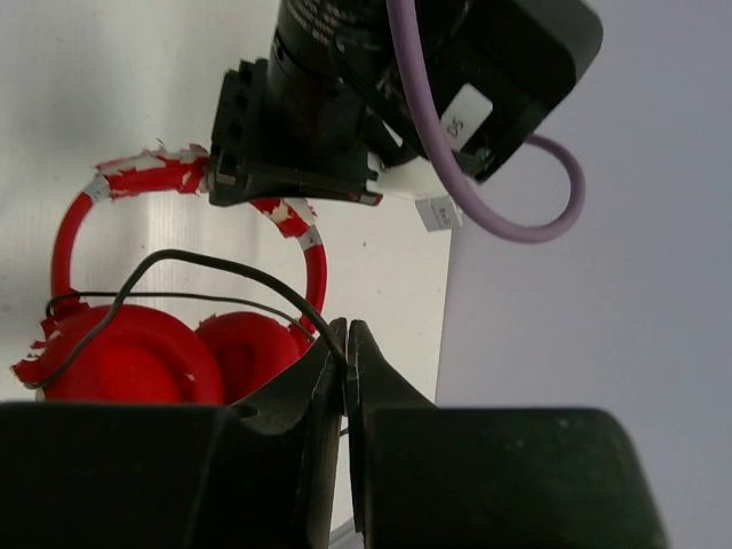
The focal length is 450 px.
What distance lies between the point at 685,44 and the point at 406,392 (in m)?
0.67

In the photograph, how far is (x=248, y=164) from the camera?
23.3cm

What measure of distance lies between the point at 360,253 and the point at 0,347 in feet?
1.24

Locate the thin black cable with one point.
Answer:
(206, 263)

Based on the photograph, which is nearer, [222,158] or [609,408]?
[222,158]

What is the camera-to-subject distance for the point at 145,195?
36.9cm

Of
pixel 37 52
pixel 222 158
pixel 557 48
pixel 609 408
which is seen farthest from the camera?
pixel 609 408

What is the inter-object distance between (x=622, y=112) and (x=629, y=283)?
0.23 metres

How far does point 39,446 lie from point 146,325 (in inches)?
8.34

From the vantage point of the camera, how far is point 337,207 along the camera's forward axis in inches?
21.29

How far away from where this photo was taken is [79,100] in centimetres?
32.6

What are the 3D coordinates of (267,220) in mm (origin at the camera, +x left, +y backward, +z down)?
(103, -464, -63)

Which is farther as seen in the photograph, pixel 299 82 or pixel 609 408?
pixel 609 408

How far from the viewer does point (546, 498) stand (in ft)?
0.10

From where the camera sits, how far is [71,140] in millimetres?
325

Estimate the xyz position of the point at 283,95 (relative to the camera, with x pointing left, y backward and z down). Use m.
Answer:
(0.040, -0.212, -0.088)

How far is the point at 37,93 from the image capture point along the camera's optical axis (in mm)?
307

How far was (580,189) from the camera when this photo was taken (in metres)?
0.22
